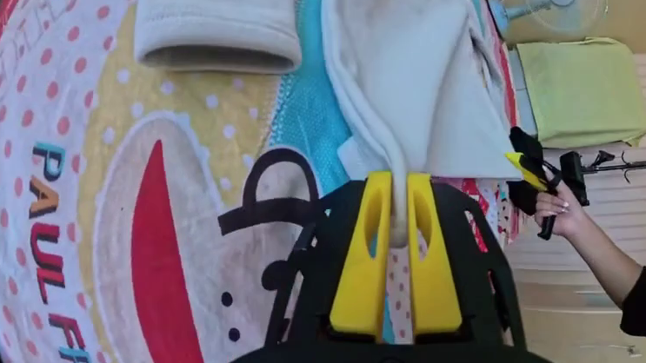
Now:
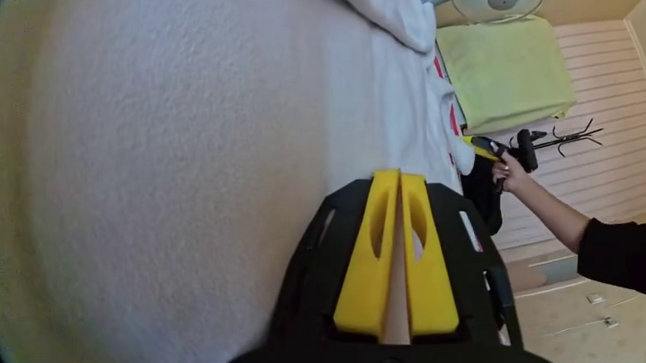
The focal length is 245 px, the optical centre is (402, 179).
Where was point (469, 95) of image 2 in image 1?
[544, 109]
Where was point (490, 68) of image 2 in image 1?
[567, 85]
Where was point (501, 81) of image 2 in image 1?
[575, 98]
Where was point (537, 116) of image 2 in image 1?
[609, 139]
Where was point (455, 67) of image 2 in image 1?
[534, 81]
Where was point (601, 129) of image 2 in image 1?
out of view
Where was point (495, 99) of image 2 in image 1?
[567, 115]
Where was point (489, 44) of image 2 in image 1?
[568, 63]
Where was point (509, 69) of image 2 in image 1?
[584, 89]
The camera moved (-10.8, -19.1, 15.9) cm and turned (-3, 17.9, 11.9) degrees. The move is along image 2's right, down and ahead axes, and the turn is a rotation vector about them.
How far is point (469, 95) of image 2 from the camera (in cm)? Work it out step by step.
In image 1: (544, 109)
Lens distortion: too large to triangulate
Depth by eye ≈ 179.6 cm
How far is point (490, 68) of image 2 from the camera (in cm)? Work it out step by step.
In image 1: (567, 85)
Lens distortion: too large to triangulate
Depth by eye ≈ 175.8 cm
